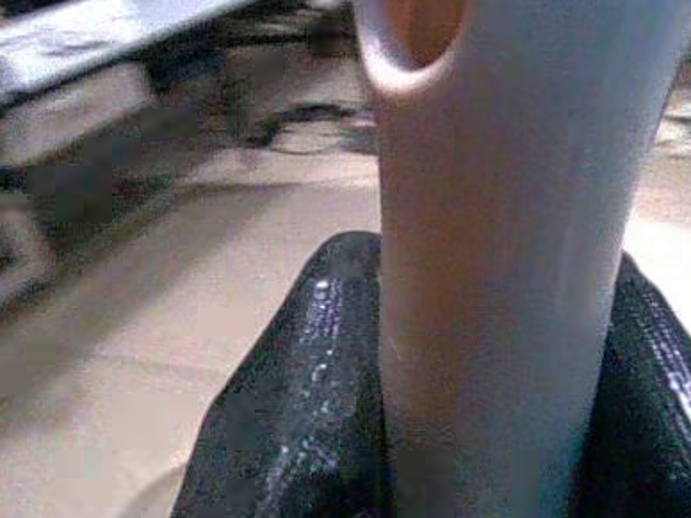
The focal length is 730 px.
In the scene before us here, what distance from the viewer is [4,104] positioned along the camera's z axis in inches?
42.77

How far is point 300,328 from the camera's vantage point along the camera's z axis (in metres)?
0.068

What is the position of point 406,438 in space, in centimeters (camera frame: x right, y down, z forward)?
(0.5, 1.5, 6.4)

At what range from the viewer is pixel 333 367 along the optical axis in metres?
0.063

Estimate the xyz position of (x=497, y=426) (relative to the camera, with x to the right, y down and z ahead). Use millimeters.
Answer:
(13, 14, 60)

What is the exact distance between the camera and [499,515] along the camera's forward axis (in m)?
0.065

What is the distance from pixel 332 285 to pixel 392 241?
1.4cm

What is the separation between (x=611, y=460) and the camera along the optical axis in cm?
6.2

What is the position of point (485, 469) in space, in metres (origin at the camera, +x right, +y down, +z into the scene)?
(0.012, 0.018, 0.063)

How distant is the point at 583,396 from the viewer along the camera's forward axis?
0.203ft

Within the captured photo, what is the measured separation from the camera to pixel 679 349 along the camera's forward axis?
0.222 feet

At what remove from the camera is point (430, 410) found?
0.061 m

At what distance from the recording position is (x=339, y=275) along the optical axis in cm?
7.4

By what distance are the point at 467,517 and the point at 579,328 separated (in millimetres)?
21
